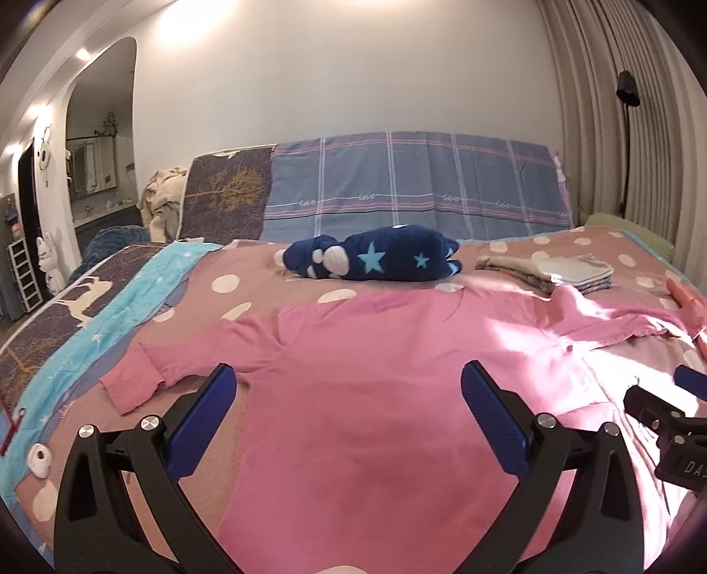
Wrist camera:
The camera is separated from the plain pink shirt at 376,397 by 25.6 centimetres.
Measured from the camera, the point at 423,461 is 18.4 centimetres away.
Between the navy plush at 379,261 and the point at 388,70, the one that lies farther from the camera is the point at 388,70.
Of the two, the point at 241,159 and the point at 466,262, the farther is the point at 241,159.
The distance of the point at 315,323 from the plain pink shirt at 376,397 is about 17.1 centimetres.
